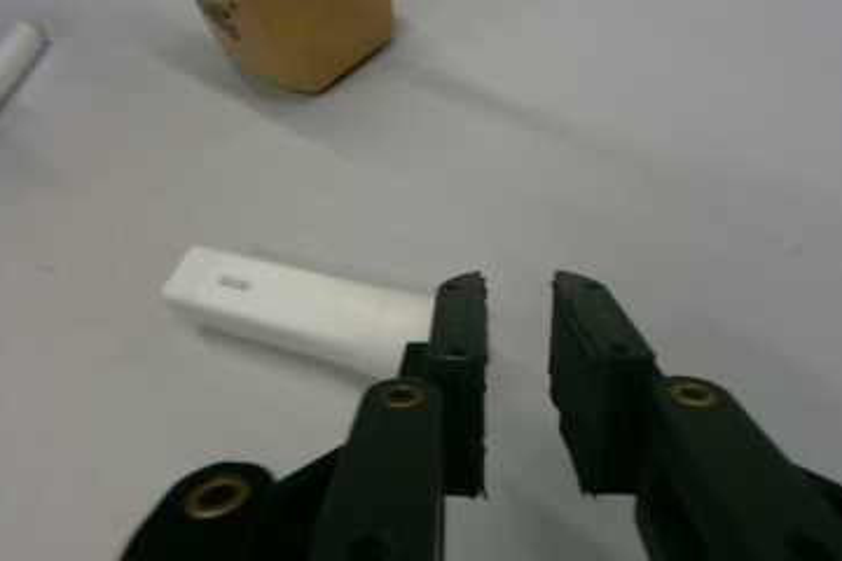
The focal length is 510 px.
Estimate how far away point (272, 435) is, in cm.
13.8
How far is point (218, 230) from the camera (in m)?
0.179
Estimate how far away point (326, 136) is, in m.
0.197
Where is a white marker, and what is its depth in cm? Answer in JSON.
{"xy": [8, 64], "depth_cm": 23.7}
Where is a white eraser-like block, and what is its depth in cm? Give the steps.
Pixel: (349, 321)
Opposite edges: (287, 349), (305, 269)
Apparent span = sqrt((305 - 287)^2 + (349 - 269)^2) = 82 px
True span: about 2.2 cm
Distance from the camera = focal length * true span / apparent span = 510 * 2.2 / 82 = 13.7 cm
